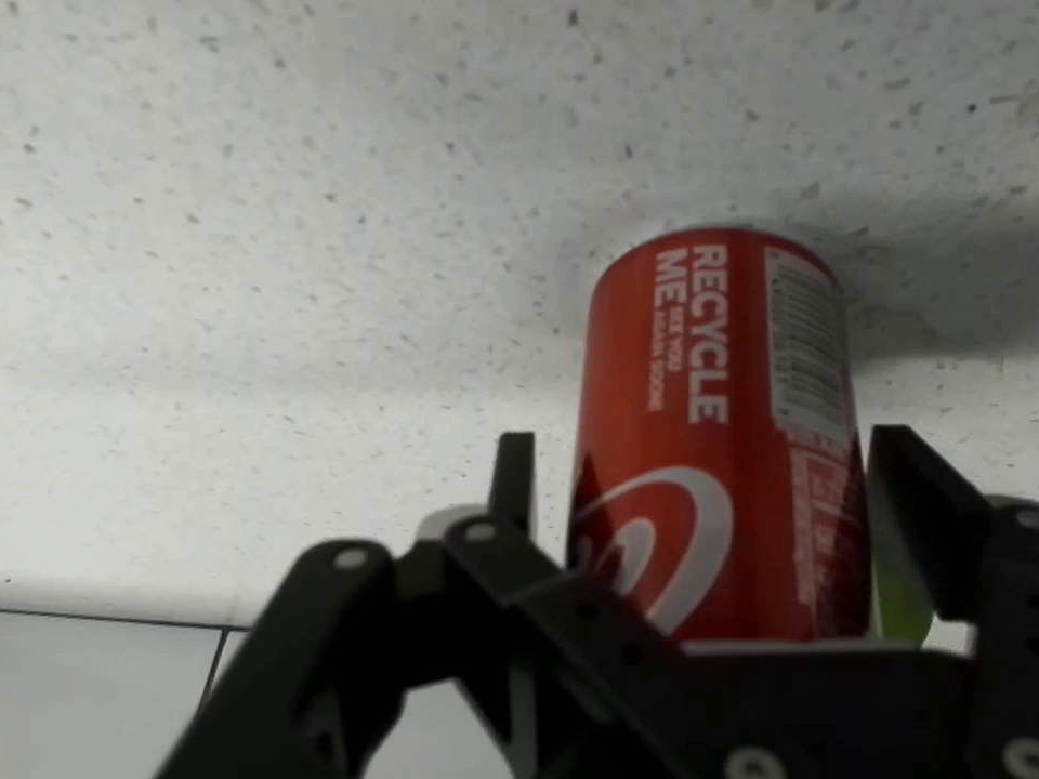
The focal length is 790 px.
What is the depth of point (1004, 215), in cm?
15.6
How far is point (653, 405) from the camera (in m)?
0.14
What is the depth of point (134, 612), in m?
0.51
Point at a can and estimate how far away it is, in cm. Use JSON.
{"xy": [712, 358], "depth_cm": 14.3}
